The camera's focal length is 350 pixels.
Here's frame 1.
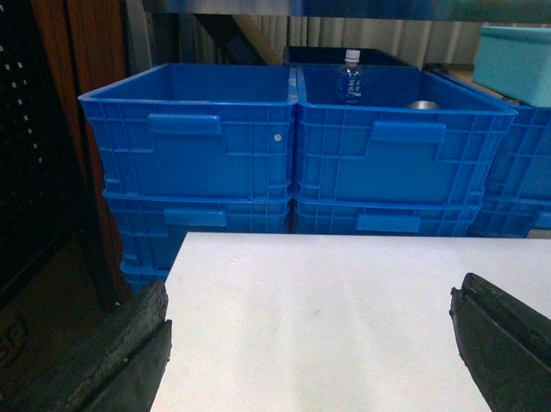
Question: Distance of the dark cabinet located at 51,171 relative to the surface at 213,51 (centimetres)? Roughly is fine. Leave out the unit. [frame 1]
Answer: 76

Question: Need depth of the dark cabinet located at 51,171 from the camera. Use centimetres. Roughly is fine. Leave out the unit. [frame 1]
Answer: 83

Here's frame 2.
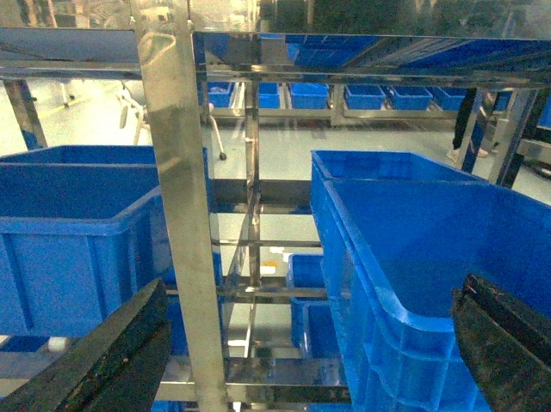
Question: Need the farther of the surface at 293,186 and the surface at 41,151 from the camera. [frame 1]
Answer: surface at 41,151

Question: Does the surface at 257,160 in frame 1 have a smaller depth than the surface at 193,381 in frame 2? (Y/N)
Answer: N

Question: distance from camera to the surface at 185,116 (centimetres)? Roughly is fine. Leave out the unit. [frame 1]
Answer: 49

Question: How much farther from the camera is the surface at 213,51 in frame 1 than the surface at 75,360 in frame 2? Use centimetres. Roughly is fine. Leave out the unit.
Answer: 124

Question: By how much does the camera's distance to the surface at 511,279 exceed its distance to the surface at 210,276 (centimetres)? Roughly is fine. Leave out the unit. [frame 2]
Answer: 27

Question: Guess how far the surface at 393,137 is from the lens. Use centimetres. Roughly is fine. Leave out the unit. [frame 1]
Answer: 50

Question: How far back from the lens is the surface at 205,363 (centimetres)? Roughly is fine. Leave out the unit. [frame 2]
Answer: 39

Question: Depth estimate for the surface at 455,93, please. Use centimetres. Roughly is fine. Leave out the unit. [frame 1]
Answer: 67

